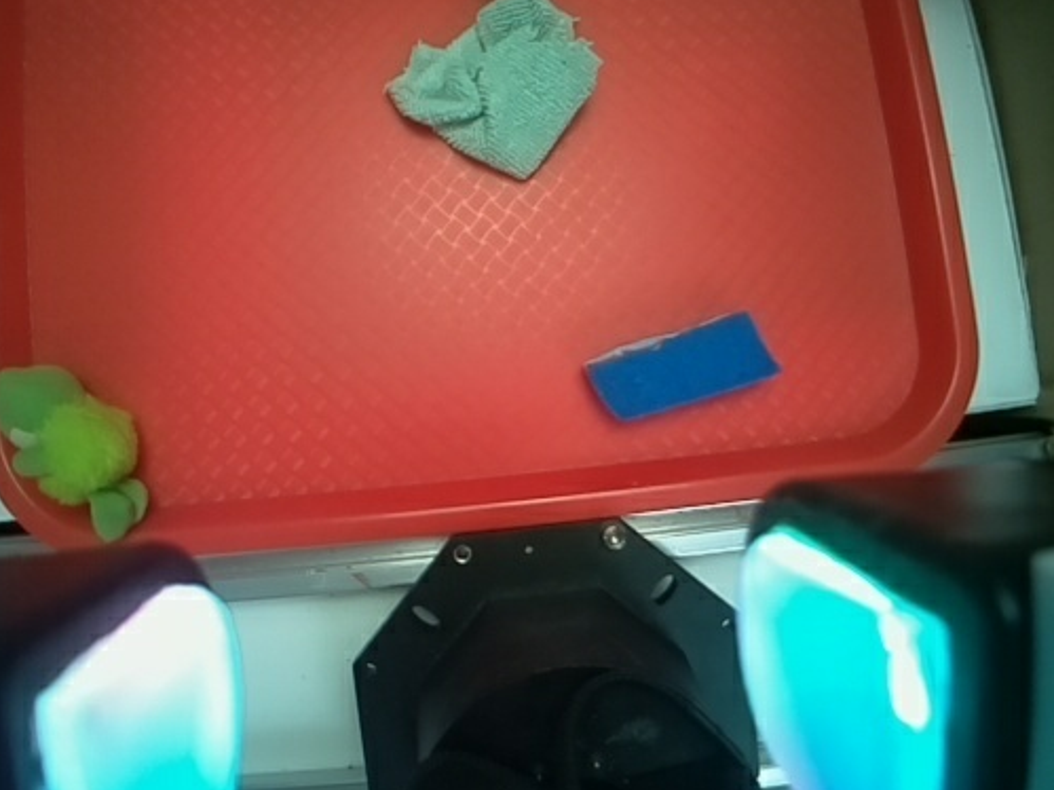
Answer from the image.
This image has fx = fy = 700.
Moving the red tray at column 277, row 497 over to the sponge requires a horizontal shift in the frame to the right.
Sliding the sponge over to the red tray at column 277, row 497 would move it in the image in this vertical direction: down.
